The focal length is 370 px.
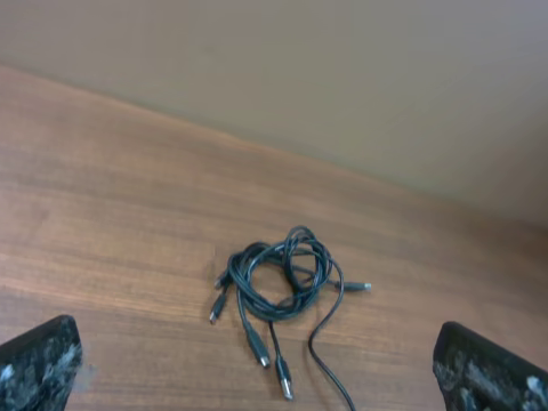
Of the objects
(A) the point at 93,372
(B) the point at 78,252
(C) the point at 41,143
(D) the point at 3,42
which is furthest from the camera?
(D) the point at 3,42

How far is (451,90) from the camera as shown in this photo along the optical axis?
0.655m

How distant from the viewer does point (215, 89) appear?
0.591m

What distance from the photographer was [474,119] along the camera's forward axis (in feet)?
2.289

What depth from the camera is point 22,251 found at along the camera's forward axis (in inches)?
11.63

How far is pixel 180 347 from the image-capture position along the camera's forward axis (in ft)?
0.942

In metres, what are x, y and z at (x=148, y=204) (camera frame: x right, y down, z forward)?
(-0.139, -0.001, 0.405)

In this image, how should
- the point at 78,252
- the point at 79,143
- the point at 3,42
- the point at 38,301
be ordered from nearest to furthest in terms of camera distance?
the point at 38,301 → the point at 78,252 → the point at 79,143 → the point at 3,42

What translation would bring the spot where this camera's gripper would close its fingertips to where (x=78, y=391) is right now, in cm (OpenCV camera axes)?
(-12.3, 8.6, 13.8)

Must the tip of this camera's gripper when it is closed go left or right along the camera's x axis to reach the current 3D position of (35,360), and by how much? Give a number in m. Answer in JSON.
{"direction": "left", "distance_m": 0.045}

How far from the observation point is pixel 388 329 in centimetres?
40.3

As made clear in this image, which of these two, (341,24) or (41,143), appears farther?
(341,24)

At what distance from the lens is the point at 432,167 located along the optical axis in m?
0.751

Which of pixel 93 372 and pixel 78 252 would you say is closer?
pixel 93 372

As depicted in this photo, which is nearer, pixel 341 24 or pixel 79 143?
pixel 79 143

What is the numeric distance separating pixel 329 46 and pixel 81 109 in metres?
0.379

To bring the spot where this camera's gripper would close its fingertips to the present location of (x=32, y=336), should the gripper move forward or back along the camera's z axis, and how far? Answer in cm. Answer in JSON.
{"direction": "back", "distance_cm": 2.0}

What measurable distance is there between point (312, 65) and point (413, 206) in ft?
1.055

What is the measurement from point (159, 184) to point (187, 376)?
24.0 centimetres

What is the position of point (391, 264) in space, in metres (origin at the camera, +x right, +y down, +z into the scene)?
(0.159, 0.080, 0.509)

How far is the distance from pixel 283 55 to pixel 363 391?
473 millimetres

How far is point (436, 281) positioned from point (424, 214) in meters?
0.200

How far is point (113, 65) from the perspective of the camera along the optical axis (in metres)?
0.543

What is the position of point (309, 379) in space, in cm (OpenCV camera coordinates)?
(3.0, 14.7, 31.3)

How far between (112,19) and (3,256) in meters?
0.374

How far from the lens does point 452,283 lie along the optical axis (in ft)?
1.757

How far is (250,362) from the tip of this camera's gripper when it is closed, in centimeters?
22.8
